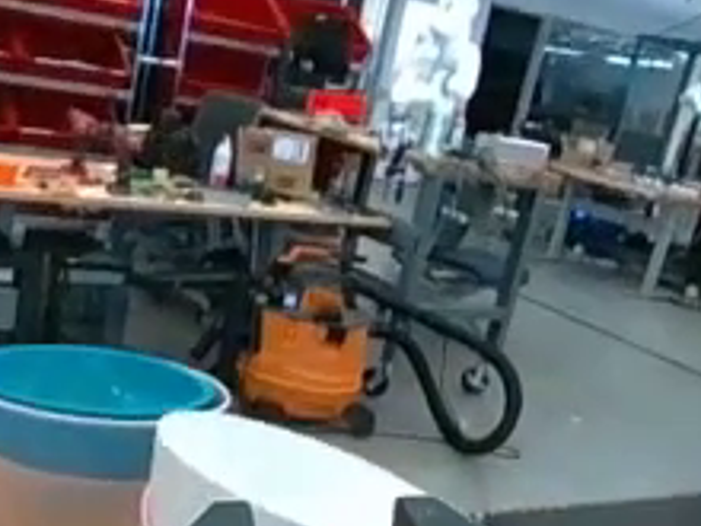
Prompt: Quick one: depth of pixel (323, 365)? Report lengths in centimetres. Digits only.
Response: 361.1

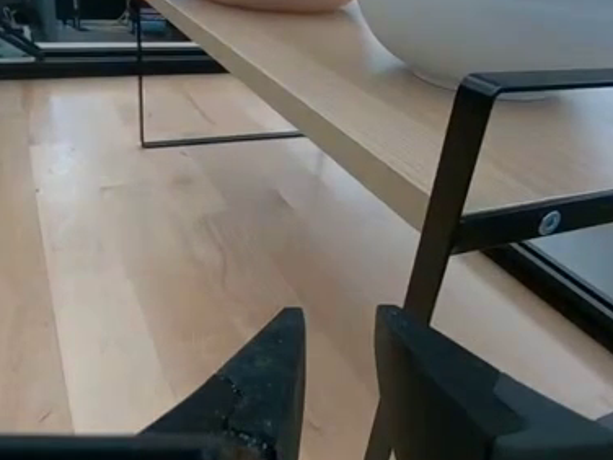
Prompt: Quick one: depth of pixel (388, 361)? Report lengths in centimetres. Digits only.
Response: 9.3

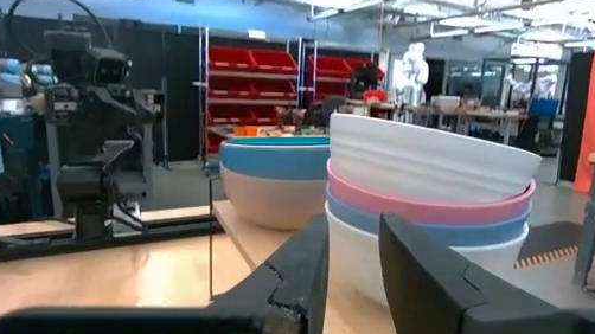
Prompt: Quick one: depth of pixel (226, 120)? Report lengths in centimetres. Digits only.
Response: 459.2

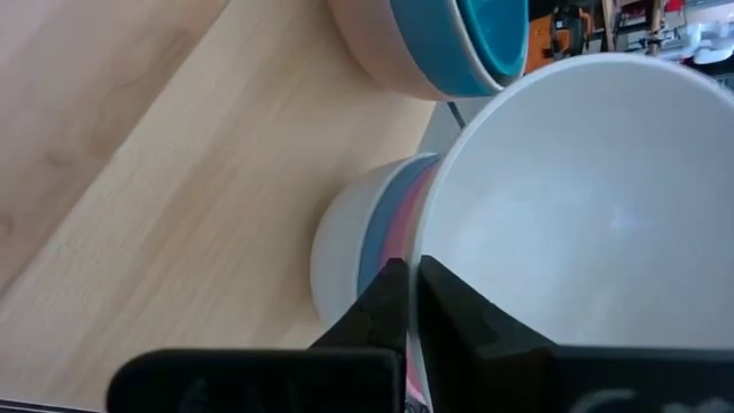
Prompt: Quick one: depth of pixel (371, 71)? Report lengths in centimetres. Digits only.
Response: 26.0

